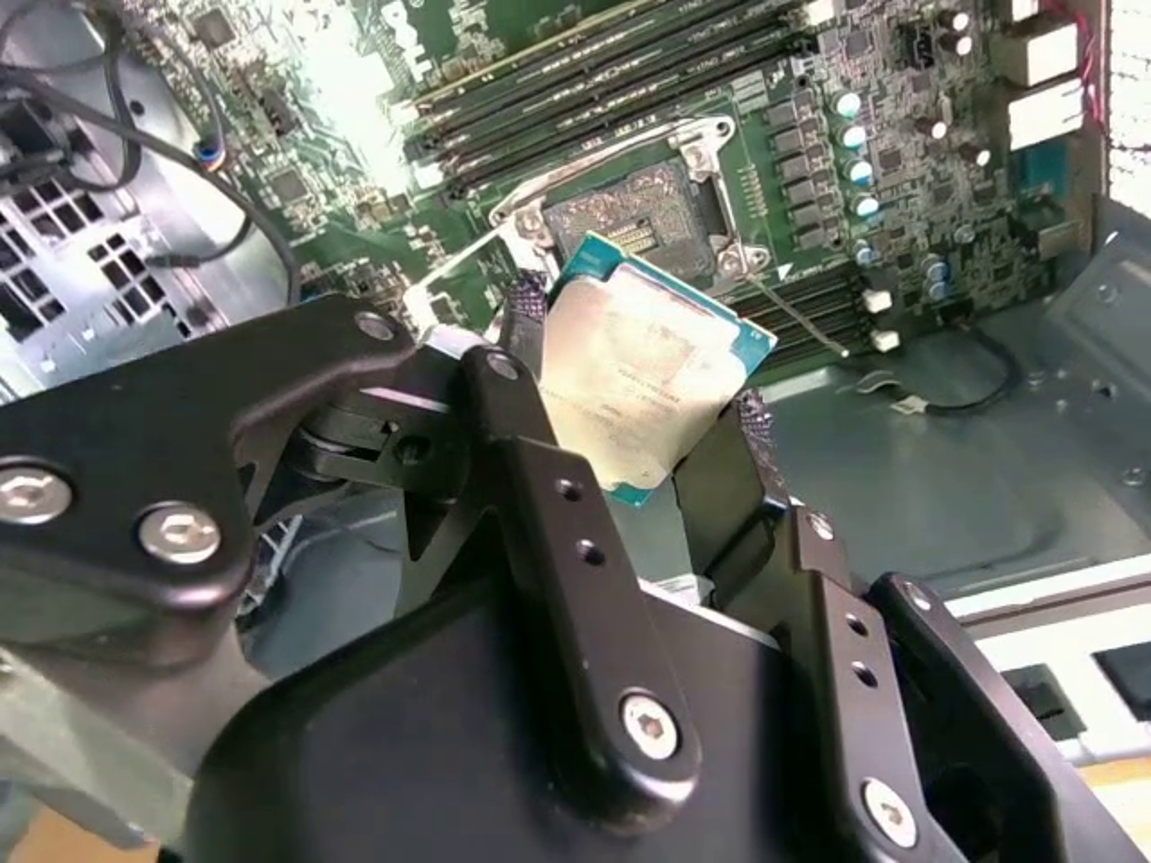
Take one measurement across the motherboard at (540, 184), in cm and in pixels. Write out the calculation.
True size ~ 32.3 cm
Opposite edges: (241, 184), (1065, 184)
Size in pixels = 1065 - 241 = 824 px
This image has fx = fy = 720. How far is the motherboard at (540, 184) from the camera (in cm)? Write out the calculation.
Distance from the camera = focal length * true size / size in pixels = 720 * 32.3 / 824 = 28.2 cm
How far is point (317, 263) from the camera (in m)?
0.307
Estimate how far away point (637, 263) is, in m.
0.136
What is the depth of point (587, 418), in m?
0.151
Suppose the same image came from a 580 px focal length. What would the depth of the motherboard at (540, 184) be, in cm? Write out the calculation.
Distance from the camera = focal length * true size / size in pixels = 580 * 32.3 / 824 = 22.7 cm
